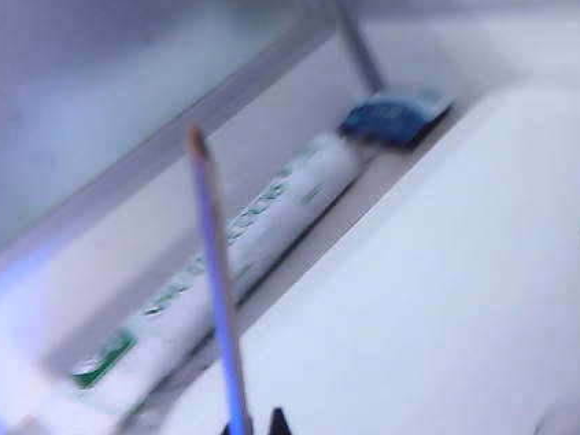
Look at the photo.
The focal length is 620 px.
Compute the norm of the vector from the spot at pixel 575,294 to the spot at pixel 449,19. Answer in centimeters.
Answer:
34.9 cm.
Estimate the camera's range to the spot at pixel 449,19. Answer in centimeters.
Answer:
63.8 cm.
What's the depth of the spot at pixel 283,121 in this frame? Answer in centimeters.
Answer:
74.7 cm.
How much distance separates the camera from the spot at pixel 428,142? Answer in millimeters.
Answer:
700 mm.
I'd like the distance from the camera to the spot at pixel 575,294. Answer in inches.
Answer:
15.9 in.
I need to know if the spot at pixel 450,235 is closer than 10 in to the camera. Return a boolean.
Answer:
False
